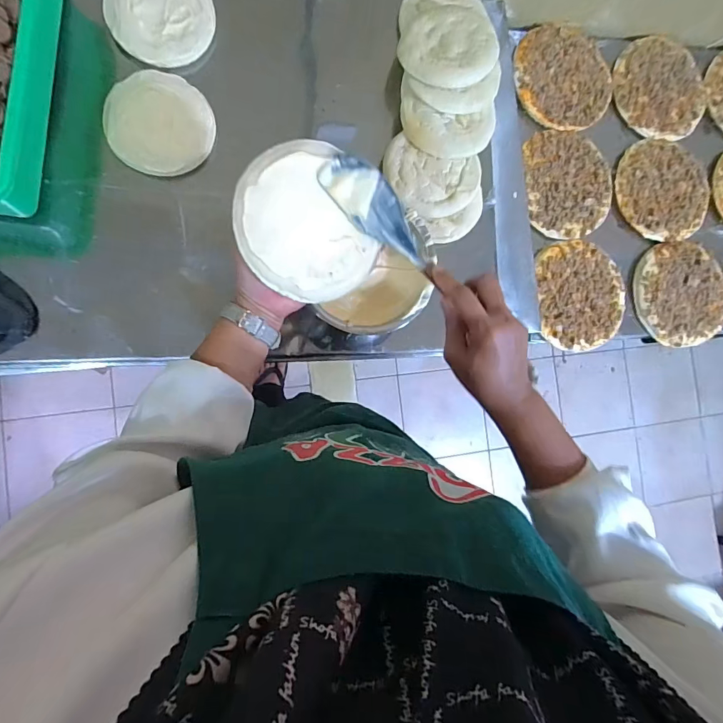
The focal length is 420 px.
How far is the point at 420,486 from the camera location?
0.273 m

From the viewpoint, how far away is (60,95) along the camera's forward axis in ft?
1.920

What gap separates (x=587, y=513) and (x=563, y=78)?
83.5 centimetres

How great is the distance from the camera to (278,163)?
15.21 inches

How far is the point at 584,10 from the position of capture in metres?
0.823

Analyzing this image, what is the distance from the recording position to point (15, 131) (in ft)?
1.482

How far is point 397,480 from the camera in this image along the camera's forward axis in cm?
27.2

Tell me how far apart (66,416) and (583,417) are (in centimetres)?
184.8

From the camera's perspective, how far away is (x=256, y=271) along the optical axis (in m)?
0.397

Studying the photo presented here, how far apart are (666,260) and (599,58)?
427 millimetres

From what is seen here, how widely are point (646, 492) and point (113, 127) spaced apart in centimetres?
205.5

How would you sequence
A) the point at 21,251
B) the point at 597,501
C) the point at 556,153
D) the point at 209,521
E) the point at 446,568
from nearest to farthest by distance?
1. the point at 446,568
2. the point at 209,521
3. the point at 597,501
4. the point at 21,251
5. the point at 556,153

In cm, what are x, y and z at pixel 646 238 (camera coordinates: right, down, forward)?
(56.6, -24.4, 85.2)

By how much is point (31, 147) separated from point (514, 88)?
780 mm

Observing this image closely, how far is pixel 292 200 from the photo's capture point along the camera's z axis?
15.53 inches

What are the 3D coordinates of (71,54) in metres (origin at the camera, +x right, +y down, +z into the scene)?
(-0.433, -0.457, 0.603)

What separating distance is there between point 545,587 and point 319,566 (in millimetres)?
110

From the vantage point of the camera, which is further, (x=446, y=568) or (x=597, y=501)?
(x=597, y=501)

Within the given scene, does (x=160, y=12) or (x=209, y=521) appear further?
(x=160, y=12)

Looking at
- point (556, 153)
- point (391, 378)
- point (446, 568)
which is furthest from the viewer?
point (391, 378)

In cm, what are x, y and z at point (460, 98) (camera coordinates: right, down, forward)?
(14.9, -39.7, 63.1)

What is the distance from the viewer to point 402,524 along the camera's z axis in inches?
8.73

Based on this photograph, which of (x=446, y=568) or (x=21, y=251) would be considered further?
(x=21, y=251)
